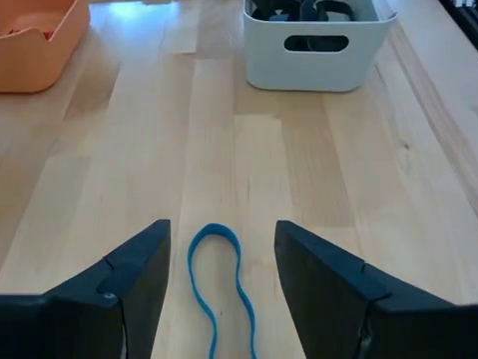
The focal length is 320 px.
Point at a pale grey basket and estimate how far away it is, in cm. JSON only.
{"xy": [282, 69], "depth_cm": 32.8}
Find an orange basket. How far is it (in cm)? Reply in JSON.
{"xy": [34, 64], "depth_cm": 35.3}
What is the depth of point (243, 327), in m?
0.219
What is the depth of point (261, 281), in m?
0.236
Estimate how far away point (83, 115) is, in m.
0.355
